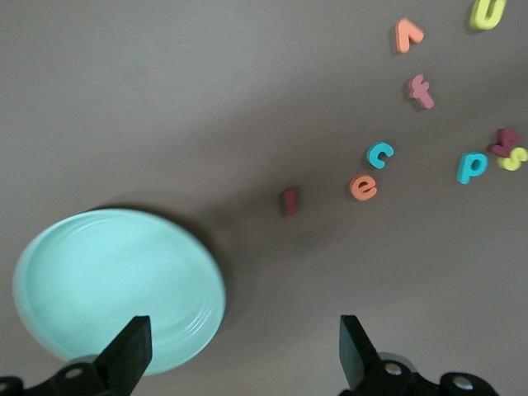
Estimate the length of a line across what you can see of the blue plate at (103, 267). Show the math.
Physical span ≈ 19.8 cm
Edges: (16, 270), (225, 307)
Span in the image = √((225 - 16)² + (307 - 270)²) = 212 px
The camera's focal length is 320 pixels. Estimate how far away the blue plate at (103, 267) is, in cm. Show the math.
Distance from the camera = focal length × physical span / span in the image = 320 × 19.8 / 212 = 29.9 cm
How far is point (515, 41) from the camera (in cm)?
28.8
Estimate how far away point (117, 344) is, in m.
0.122
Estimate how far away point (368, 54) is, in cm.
28.2
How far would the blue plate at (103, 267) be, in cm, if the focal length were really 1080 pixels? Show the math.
Distance from the camera = focal length × physical span / span in the image = 1080 × 19.8 / 212 = 100.9 cm
